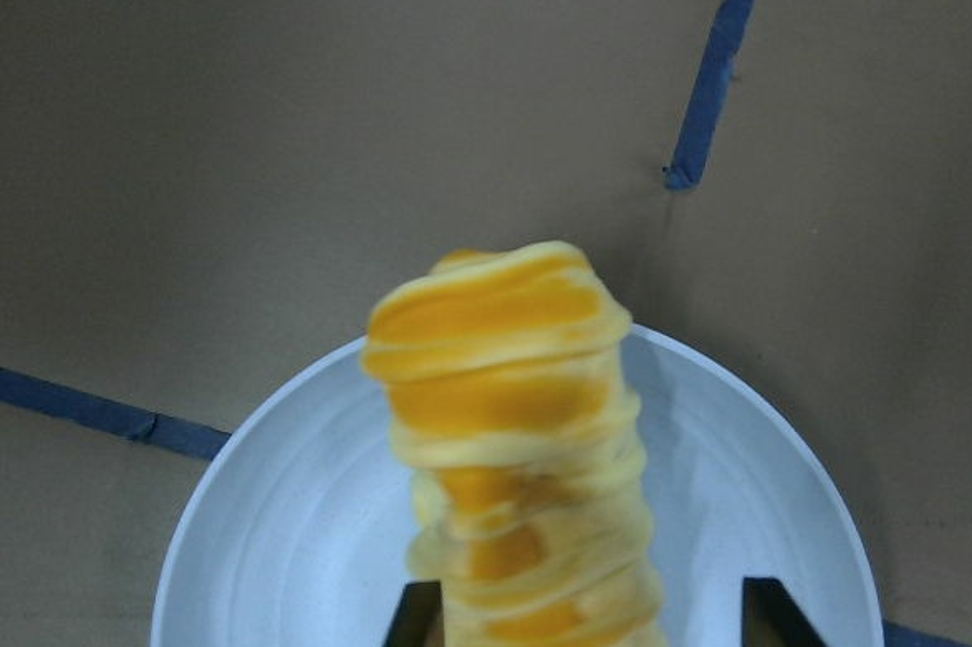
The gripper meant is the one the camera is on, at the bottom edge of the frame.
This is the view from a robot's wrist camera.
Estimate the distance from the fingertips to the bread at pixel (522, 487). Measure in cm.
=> 3.2 cm
